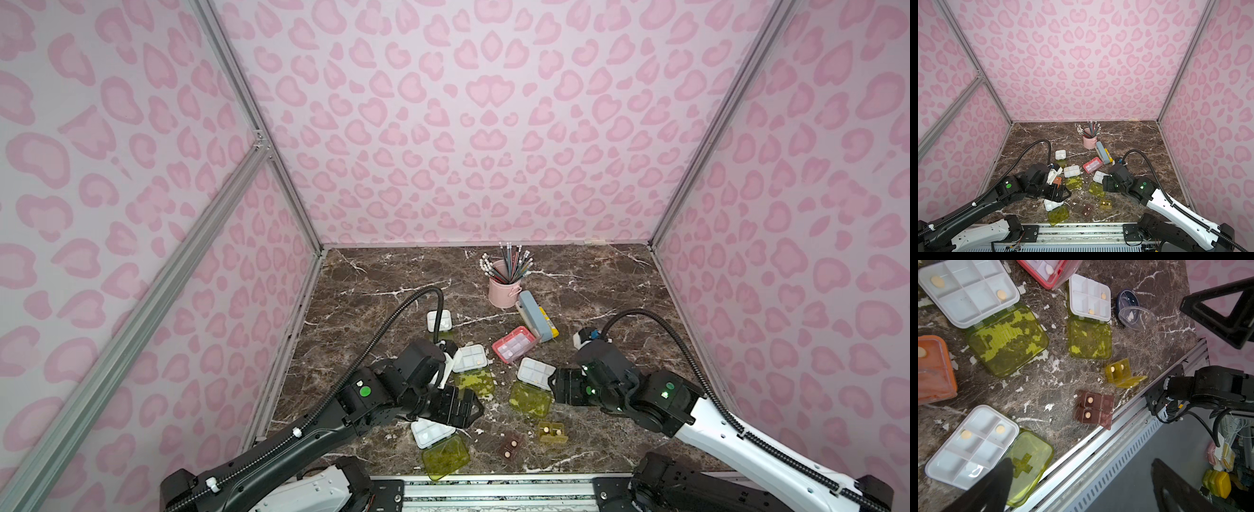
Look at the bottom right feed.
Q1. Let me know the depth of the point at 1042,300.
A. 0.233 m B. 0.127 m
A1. A

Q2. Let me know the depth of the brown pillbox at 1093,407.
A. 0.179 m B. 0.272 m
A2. B

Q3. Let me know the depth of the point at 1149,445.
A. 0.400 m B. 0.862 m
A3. A

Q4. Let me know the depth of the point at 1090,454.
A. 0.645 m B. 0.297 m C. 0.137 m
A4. B

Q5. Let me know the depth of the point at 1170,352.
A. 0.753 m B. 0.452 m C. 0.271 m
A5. B

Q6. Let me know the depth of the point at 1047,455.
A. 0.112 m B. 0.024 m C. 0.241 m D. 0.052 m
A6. C

